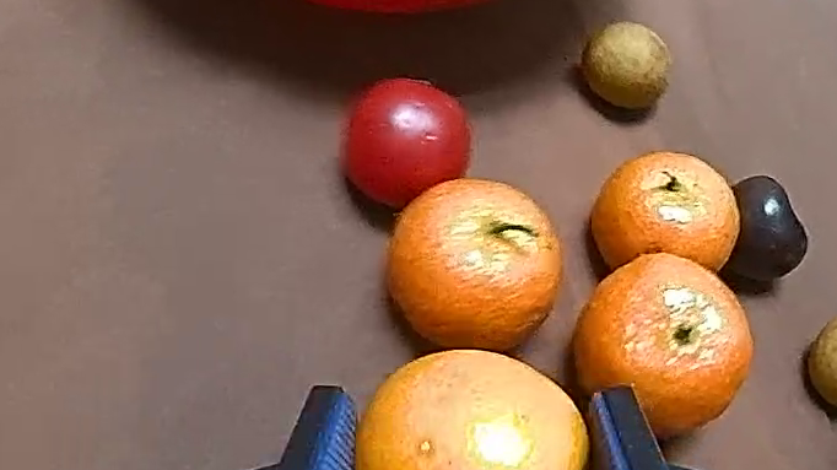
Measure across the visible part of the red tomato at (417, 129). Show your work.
Real size ≈ 3.3 cm
Endpoints: (342, 172), (462, 105)
Size in pixels = sqrt((462 - 342)^2 + (172 - 105)^2) = 137 px
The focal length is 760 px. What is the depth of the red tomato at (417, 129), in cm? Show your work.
Depth = focal length * real size / size in pixels = 760 * 3.3 / 137 = 18.3 cm
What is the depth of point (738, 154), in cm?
24.7
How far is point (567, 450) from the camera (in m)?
0.113
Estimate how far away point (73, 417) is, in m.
0.138
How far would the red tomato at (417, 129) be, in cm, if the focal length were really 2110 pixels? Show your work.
Depth = focal length * real size / size in pixels = 2110 * 3.3 / 137 = 50.8 cm
